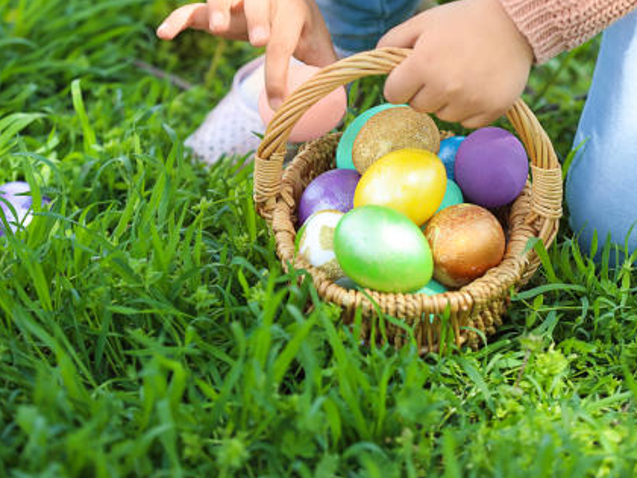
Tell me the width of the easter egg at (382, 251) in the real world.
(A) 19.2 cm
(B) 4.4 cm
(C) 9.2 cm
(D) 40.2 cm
B
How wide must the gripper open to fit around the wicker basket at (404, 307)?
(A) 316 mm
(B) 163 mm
B
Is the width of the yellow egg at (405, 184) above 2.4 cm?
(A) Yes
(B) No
A
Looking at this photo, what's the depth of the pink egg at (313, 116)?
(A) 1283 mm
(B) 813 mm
B
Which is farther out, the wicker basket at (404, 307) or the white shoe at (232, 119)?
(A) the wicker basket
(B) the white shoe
B
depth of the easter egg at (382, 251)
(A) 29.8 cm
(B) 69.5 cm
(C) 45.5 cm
B
